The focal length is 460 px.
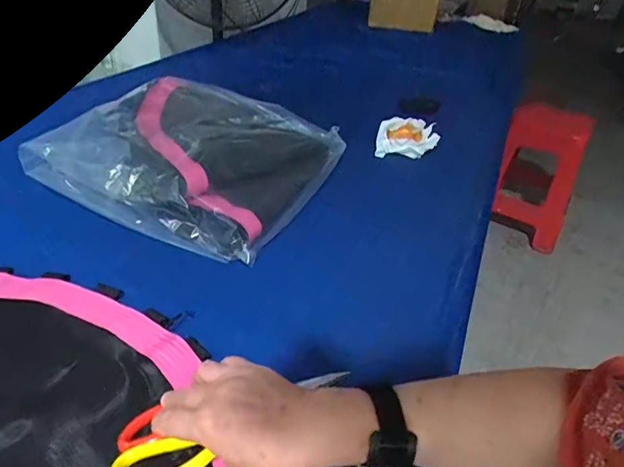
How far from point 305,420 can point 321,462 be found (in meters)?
0.03

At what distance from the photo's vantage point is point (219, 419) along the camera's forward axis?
14.27 inches

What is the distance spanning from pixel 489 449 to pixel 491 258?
138.1 cm

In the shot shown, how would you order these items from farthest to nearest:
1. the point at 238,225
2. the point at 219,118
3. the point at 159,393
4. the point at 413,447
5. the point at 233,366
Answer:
the point at 219,118, the point at 238,225, the point at 159,393, the point at 233,366, the point at 413,447

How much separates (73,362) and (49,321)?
7.0cm

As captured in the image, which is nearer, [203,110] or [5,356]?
[5,356]

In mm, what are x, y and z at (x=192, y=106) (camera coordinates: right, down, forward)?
(-216, -230, 830)

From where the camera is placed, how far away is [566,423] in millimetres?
322

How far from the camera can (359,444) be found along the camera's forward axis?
1.110 feet

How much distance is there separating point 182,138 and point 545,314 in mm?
1461

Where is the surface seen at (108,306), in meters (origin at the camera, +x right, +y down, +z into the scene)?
(-0.242, 0.087, 0.549)

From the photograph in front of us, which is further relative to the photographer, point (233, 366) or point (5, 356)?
point (5, 356)

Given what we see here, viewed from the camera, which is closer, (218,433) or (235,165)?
(218,433)

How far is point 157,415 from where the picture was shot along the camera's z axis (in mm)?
420

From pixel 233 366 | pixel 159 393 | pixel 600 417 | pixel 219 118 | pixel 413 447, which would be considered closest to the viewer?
pixel 600 417

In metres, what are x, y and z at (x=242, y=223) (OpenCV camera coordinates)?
(-0.099, -0.014, 0.656)

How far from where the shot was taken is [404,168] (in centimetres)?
97.7

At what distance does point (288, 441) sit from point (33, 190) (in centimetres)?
60.3

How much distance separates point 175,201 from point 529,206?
5.447ft

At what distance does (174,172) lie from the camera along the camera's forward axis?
0.63 m

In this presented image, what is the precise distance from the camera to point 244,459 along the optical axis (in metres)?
0.35

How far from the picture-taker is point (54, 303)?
549 mm

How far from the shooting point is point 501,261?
1.66 metres
